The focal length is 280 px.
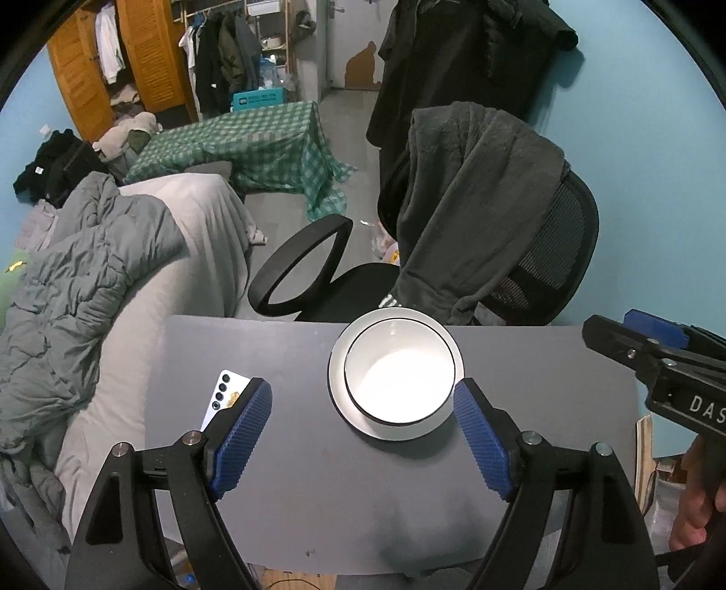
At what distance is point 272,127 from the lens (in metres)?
1.078

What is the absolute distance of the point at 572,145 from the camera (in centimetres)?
48.7

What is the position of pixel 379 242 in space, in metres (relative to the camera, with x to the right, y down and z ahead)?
(0.068, -0.253, 1.110)

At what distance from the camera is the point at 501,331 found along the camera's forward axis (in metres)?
0.381

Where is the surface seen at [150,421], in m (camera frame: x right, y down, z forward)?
(-0.301, 0.165, 0.288)

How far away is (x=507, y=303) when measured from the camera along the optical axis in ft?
1.706

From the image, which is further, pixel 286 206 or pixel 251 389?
pixel 286 206

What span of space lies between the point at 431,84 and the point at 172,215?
0.878 m

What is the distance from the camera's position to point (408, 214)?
49.7cm

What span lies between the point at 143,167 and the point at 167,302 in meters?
0.977

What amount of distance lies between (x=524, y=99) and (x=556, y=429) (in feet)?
2.886

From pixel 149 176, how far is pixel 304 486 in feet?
5.057

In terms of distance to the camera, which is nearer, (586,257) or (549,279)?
(586,257)

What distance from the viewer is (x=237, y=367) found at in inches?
13.27

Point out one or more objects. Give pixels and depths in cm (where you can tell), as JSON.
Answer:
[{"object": "white plate", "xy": [338, 394], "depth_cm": 29.9}, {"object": "grey quilt", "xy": [81, 290]}, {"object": "phone", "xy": [222, 394], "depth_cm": 31.6}, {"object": "black office chair", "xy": [558, 245], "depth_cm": 37.3}, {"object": "white bowl", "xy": [399, 376]}, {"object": "grey table", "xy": [281, 477], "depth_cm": 28.3}]

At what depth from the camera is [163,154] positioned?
1.012 metres

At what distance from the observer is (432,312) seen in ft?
1.933

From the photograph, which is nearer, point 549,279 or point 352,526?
point 352,526
